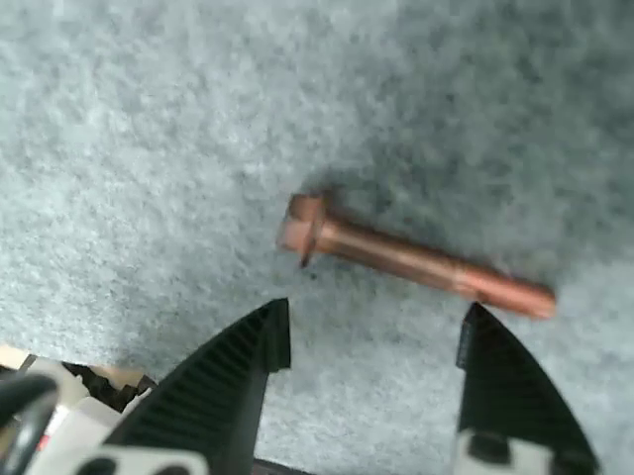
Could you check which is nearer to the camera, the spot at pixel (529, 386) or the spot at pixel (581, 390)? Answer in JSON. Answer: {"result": "spot at pixel (529, 386)"}
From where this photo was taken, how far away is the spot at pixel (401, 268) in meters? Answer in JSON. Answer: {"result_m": 0.118}
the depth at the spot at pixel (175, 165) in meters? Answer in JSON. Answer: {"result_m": 0.124}
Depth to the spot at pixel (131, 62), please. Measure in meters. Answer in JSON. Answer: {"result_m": 0.108}
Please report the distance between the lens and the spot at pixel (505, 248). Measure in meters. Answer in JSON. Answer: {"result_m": 0.116}
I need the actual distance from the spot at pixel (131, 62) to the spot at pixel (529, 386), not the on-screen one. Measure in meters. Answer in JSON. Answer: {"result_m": 0.114}
